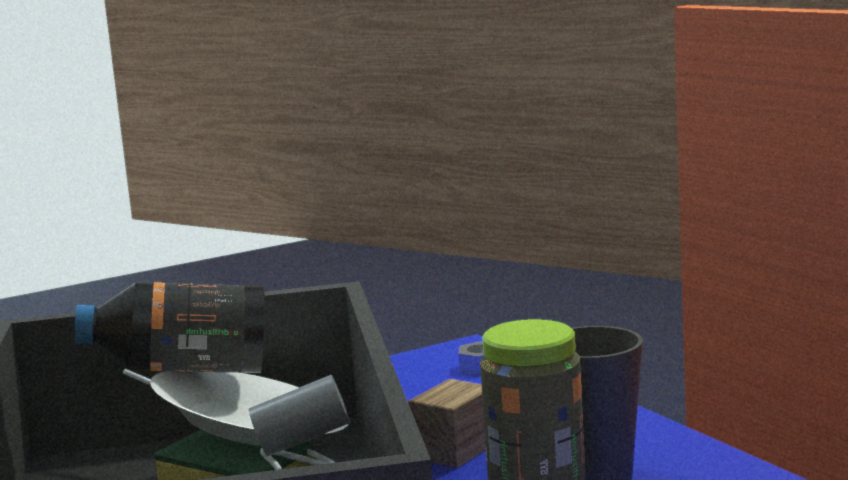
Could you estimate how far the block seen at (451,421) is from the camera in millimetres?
1039 mm
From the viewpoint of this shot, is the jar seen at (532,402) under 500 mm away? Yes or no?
No
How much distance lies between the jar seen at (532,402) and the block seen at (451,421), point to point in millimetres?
150 mm
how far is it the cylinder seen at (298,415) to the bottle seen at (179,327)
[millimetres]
151 mm
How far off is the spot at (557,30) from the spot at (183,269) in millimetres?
1820 mm
